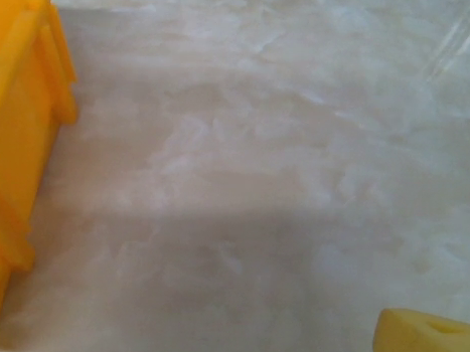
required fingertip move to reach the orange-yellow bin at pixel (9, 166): 70 millimetres left, 8 millimetres up, 79 millimetres forward.
